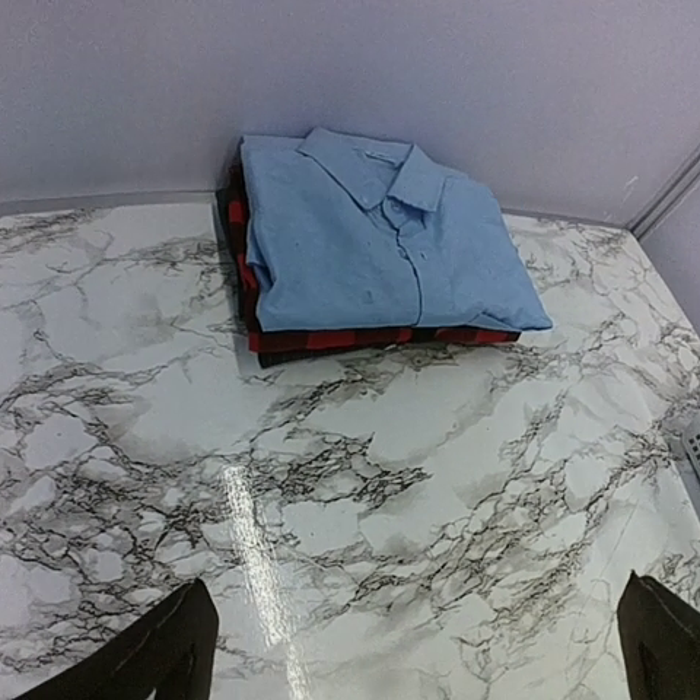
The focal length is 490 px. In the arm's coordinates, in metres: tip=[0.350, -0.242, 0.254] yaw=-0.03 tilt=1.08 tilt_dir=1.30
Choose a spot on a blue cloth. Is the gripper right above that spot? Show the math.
Blue cloth: pixel (369, 236)
Where the gripper would land: (271, 637)
Gap right in the picture ≈ 0.031 m
Gap up in the picture ≈ 0.300 m
Picture right, in the arm's axes = (cos(yaw), sin(yaw)) = (cos(-0.03), sin(-0.03)) = (1.000, -0.030)
Picture up, in the arm's axes = (-sin(yaw), cos(yaw)) = (0.030, 1.000)
Move = gap right × picture right + gap up × picture up = 0.031 × (1.000, -0.030) + 0.300 × (0.030, 1.000) = (0.040, 0.299) m
Goal = tip + move = (0.350, -0.242) + (0.040, 0.299) = (0.390, 0.057) m
Length of the move = √(0.040² + 0.299²) = 0.302 m
Lined up (within 0.02 m)? 0.302 ≥ 0.02, so no
